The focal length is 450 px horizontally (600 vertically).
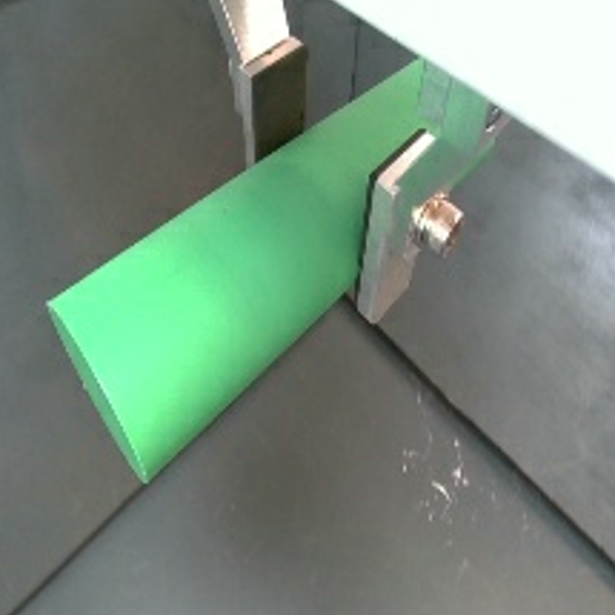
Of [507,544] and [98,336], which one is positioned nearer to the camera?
[98,336]

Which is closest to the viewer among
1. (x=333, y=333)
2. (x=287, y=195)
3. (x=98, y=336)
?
(x=98, y=336)

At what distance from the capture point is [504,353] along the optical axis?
30.0 cm

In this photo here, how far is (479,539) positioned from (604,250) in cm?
15.5

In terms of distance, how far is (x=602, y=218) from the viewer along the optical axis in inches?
11.04

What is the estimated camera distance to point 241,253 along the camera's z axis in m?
0.119

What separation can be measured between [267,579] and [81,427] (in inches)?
5.00

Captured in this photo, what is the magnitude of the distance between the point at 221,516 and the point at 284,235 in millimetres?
192

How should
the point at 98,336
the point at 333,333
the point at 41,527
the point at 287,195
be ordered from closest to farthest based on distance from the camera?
the point at 98,336 → the point at 287,195 → the point at 41,527 → the point at 333,333

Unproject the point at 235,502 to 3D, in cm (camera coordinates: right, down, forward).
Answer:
(-4.5, 9.2, 27.9)

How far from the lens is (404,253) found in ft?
0.439

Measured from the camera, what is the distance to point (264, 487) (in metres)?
0.285

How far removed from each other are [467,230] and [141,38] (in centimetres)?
23.0

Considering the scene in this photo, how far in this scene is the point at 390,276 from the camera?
0.136 metres

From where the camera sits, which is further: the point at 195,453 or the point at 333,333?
the point at 333,333

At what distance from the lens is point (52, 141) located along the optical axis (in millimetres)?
240

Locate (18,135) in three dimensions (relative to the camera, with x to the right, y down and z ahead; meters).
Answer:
(-0.152, -0.068, 0.231)

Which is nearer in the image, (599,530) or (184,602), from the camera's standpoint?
(184,602)

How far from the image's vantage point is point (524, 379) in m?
0.293

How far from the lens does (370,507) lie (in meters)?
0.283

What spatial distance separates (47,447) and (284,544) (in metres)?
0.143

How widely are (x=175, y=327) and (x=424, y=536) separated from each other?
225mm

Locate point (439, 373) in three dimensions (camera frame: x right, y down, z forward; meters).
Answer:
(0.093, 0.035, 0.317)
